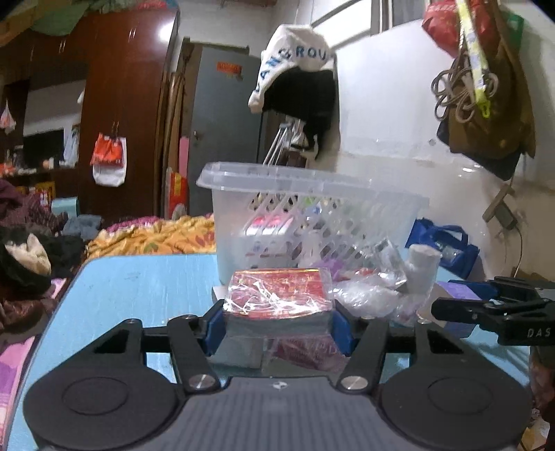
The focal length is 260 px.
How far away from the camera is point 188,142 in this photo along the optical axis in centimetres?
237.4

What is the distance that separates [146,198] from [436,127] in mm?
2251

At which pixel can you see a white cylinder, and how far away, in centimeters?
(423, 271), 26.6 centimeters

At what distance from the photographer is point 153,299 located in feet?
0.794

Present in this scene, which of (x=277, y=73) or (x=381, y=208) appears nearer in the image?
(x=381, y=208)

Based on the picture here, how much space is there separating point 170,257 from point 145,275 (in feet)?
0.189

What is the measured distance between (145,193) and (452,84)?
7.648 ft

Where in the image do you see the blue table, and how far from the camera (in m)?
(138, 288), 0.255 m

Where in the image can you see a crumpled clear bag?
[367, 295]

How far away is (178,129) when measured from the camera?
2.306 meters

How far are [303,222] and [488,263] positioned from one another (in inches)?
27.30

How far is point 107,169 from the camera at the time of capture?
1.848m

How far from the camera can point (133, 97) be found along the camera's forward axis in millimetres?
1741

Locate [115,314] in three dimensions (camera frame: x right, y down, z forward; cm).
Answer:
(-15.5, 6.6, 20.6)

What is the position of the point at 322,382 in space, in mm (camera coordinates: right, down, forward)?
(12, 36, 61)

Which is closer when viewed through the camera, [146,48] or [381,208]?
[381,208]

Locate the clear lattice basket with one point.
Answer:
(312, 208)

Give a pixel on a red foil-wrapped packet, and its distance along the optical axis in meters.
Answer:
(277, 295), 0.139 meters

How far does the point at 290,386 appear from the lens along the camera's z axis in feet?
0.197

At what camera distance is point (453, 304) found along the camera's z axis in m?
0.154

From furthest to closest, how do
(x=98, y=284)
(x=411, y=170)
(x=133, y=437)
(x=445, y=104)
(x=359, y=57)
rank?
(x=359, y=57) > (x=411, y=170) > (x=445, y=104) > (x=98, y=284) > (x=133, y=437)

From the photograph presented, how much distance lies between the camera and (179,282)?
0.919 ft
